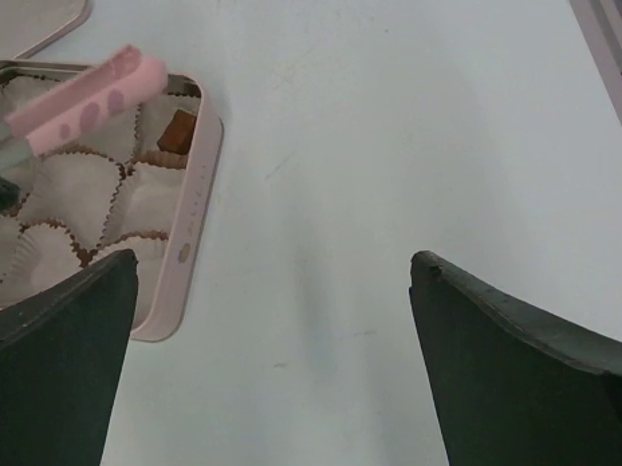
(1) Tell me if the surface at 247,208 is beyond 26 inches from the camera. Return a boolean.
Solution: false
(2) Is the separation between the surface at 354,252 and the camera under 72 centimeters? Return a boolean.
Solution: true
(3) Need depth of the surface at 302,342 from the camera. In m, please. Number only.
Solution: 0.353
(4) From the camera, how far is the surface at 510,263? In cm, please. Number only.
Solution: 35.7
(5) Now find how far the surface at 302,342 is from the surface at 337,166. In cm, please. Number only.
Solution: 12.7
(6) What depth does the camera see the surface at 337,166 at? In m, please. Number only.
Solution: 0.383
